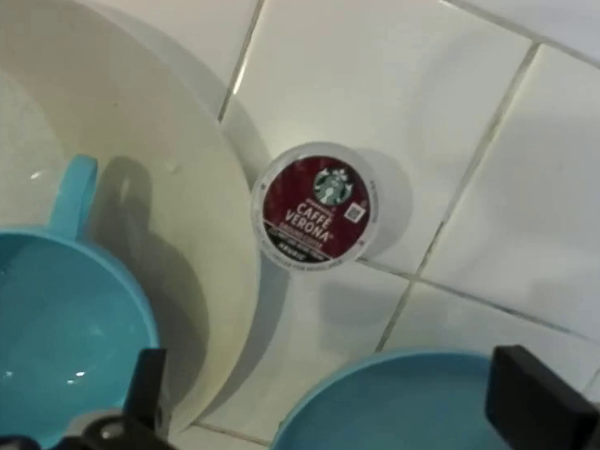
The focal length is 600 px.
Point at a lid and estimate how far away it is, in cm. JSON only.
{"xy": [313, 203], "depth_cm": 22.5}
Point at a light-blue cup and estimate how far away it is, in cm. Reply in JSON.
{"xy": [27, 321], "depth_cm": 27.9}
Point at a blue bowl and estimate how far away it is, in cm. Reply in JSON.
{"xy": [389, 439], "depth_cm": 30.8}
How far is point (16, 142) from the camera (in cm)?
24.9
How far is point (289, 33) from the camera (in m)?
0.240
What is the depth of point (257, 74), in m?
0.246
